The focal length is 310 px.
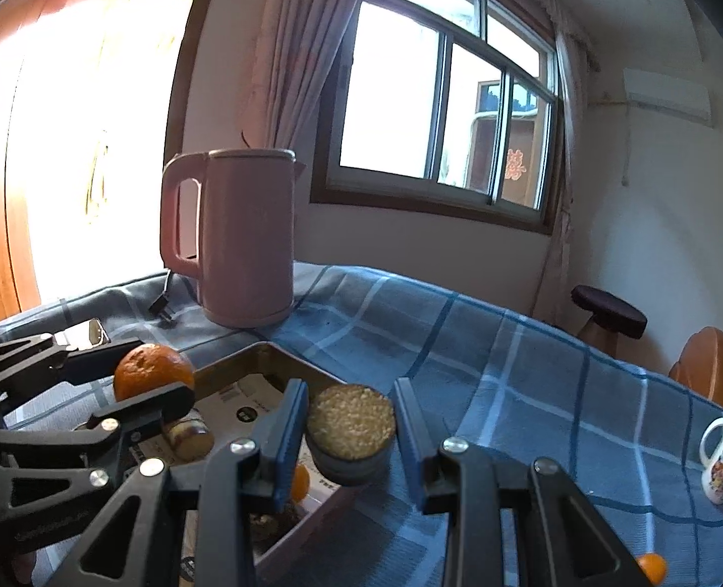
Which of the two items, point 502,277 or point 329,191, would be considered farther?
point 502,277

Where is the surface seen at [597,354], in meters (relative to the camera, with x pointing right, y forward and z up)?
(0.315, 0.315, -0.076)

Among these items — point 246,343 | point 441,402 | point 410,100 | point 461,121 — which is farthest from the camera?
point 461,121

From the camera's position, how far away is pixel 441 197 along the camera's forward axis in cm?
150.2

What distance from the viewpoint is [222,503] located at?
5.3cm

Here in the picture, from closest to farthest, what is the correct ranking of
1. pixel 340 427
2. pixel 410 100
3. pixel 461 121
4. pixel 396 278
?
pixel 340 427 → pixel 396 278 → pixel 410 100 → pixel 461 121

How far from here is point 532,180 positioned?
1.930m

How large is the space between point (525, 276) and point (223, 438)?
2289 millimetres

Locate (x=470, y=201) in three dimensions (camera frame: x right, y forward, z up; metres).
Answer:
(0.616, 1.615, 0.519)

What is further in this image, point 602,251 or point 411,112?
point 602,251

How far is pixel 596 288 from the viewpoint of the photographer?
1.838m

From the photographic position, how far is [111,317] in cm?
32.1

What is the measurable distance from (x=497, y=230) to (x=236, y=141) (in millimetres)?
1490

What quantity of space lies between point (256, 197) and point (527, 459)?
40.2 centimetres

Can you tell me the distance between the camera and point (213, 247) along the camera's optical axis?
355mm

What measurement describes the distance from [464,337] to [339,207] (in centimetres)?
94.4

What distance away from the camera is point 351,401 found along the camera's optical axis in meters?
0.110

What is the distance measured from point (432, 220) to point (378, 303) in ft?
3.740

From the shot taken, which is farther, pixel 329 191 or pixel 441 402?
pixel 329 191

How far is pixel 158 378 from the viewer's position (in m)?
0.119

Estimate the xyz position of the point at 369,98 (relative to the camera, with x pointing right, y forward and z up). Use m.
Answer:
(0.045, 1.158, 0.857)

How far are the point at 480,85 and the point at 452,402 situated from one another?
1836 millimetres

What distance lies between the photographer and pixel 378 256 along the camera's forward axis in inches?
54.21
